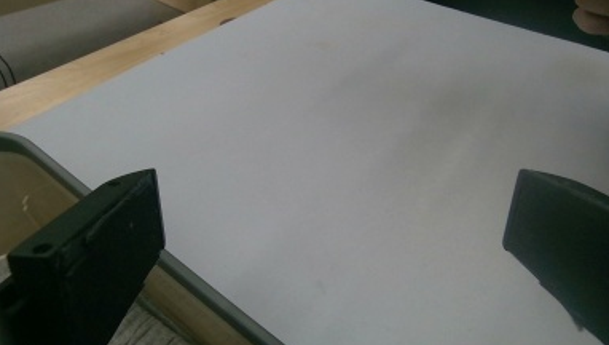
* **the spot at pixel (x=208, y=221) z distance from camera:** 26.4 cm
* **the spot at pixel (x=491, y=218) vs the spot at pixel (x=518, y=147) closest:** The spot at pixel (x=491, y=218)
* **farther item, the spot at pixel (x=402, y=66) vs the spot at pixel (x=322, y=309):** The spot at pixel (x=402, y=66)
